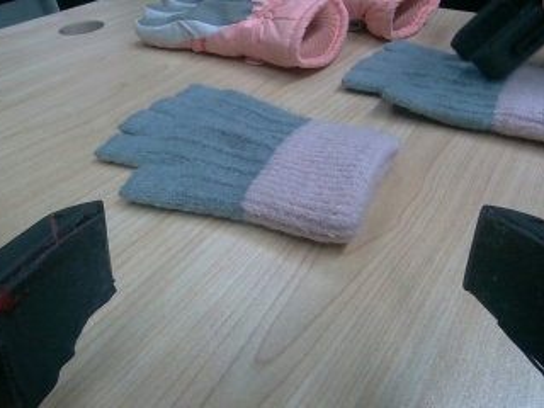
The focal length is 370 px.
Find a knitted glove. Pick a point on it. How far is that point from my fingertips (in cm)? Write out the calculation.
Where the fingertips would meet: pixel (284, 228), depth ≈ 11.4 cm
Knitted glove: pixel (286, 33), depth ≈ 26.6 cm
Forward = object depth - fingertip depth = 26.6 - 11.4 = 15.2 cm
Right of the fingertips ≈ 1.4 cm
Down from the fingertips ≈ -13.1 cm
Distance = √(forward² + right² + down²) = √(15.2² + 1.4² + (-13.1)²) = 20.1 cm
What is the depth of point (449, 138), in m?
0.219
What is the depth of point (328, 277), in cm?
15.0
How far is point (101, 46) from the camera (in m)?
0.363
